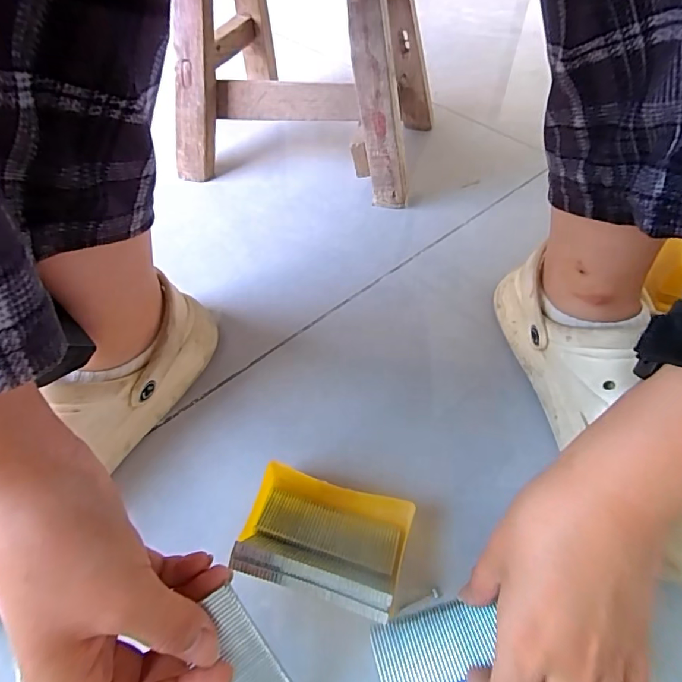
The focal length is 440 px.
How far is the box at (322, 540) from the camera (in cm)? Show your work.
Endpoints: (249, 513), (401, 564)
Actual span ≈ 9.5 cm
Span in the image = √((401 − 249)² + (564 − 513)²) = 160 px
Distance from the camera = focal length × actual span / span in the image = 440 × 9.5 / 160 = 26.1 cm
